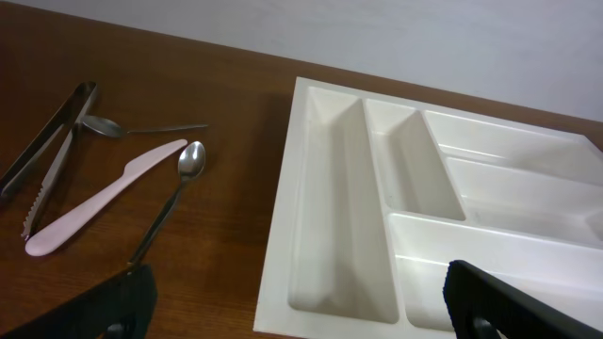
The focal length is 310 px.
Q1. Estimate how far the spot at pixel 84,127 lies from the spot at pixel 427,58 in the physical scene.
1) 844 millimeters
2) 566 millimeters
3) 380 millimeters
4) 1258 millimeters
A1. 2

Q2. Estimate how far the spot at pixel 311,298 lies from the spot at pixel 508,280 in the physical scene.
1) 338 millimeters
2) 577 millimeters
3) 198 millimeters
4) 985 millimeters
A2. 3

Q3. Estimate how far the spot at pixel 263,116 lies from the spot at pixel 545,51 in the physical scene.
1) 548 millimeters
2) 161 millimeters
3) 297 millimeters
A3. 1

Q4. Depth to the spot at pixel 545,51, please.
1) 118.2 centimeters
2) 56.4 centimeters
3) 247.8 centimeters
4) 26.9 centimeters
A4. 2

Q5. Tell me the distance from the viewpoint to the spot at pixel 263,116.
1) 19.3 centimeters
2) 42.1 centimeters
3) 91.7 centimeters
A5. 2

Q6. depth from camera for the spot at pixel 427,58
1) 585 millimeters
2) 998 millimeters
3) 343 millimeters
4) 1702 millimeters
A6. 1

